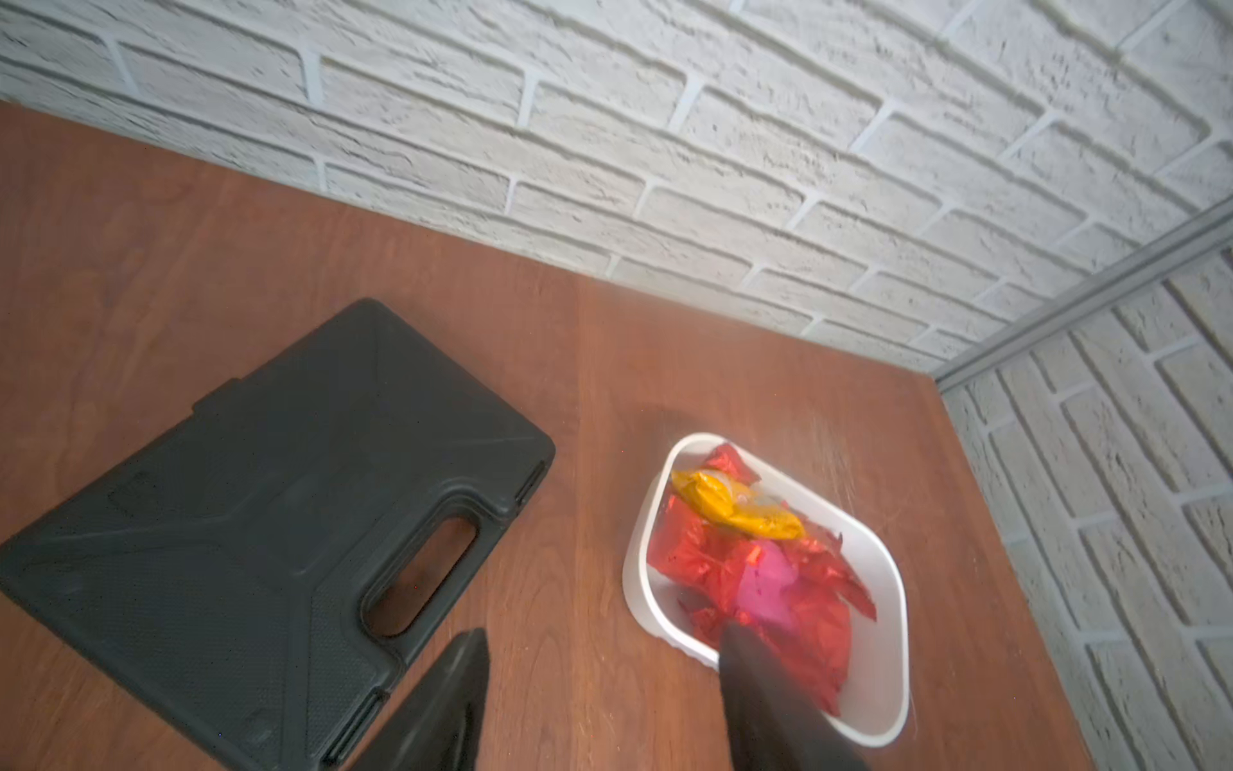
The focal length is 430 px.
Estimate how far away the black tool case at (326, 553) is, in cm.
24.2
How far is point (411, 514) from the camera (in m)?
0.271
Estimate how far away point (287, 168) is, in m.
0.438
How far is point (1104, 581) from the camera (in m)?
0.516
